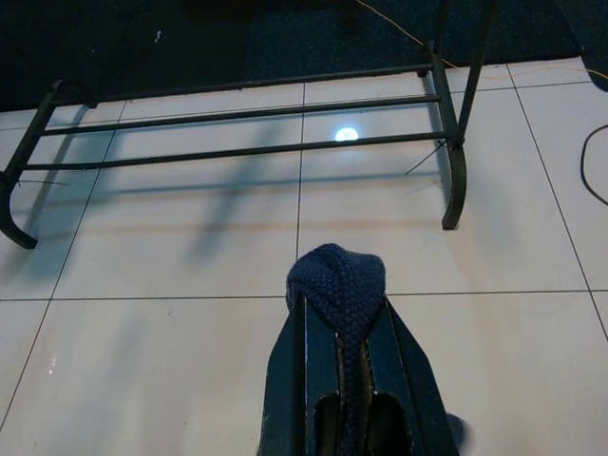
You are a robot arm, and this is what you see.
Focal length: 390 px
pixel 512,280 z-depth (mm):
756
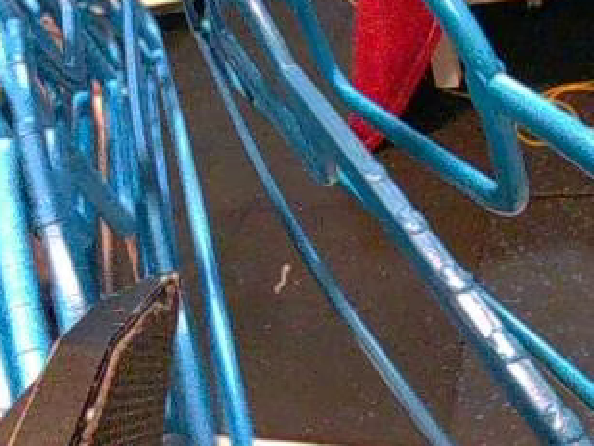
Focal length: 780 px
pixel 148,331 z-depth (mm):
96
